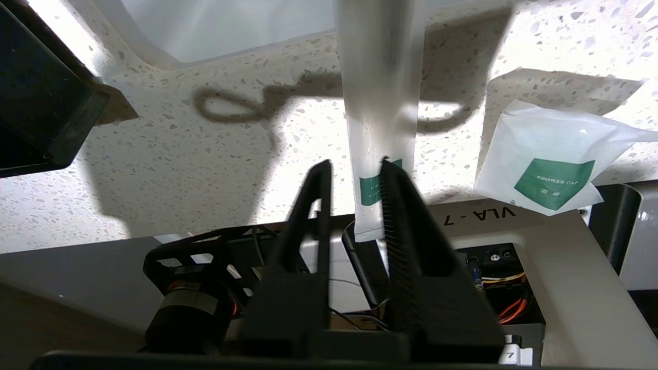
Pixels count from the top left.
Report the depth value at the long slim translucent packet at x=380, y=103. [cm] 15.0 centimeters
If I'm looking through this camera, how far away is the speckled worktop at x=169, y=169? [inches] 8.6 inches
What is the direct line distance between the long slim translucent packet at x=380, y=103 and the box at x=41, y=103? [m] 0.141 meters
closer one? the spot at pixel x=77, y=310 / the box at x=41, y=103 the box at x=41, y=103
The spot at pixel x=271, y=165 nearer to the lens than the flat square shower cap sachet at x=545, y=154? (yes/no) no
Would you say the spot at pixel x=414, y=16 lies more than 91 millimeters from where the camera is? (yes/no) yes
